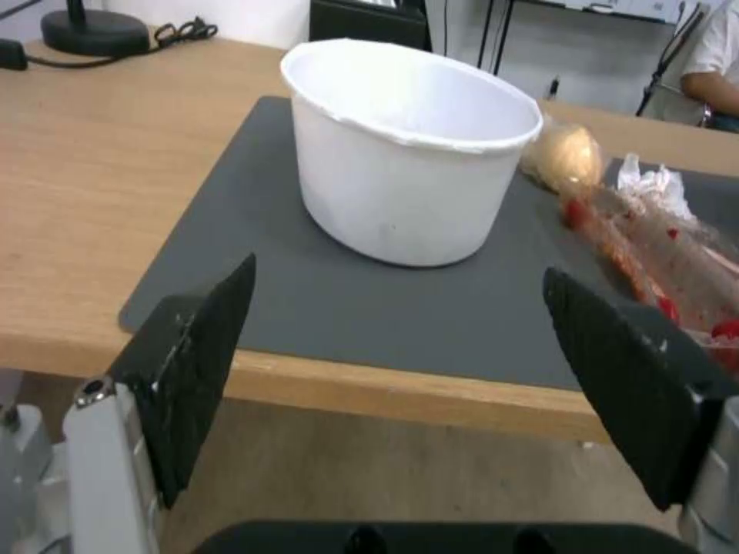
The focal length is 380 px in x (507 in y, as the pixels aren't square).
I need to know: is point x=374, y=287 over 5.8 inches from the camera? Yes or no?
yes
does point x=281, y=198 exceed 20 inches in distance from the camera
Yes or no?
no
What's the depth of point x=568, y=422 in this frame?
9.5 inches, roughly.
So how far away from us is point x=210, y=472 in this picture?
Roughly 39.6 inches.
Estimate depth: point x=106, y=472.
That's 2.5 inches.
